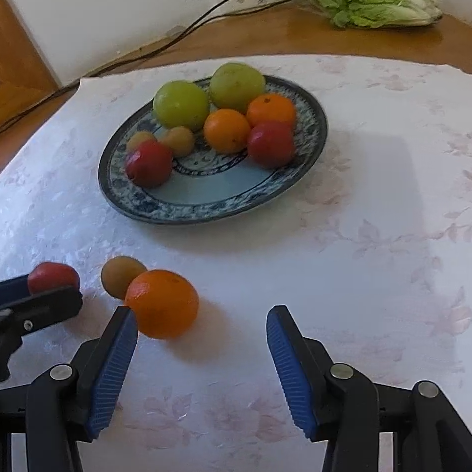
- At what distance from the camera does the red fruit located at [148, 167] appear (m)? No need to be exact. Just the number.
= 0.20
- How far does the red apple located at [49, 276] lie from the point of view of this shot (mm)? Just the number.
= 163
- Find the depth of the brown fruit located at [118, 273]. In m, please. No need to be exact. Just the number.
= 0.16
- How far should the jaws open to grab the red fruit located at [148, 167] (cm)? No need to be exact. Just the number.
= 3
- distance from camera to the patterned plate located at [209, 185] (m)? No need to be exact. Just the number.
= 0.20
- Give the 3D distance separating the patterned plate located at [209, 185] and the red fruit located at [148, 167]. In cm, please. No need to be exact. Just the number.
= 4
